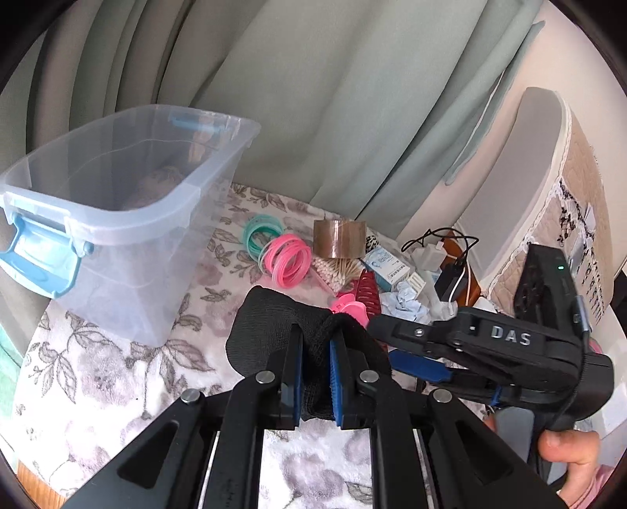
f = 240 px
Can you tell if the surface at x=442, y=313 is more than 85 centimeters away from the camera? Yes or no?
=> No
Can you tell if the surface at x=139, y=111 is more than 10 centimeters away from the camera? Yes or no?
=> Yes
Can you tell if the surface at x=427, y=399 is more than 5.2 centimeters away from the camera? Yes or no?
=> Yes
Can you tell if the surface at x=331, y=249 is more than 14 centimeters away from the camera? Yes or no?
=> Yes
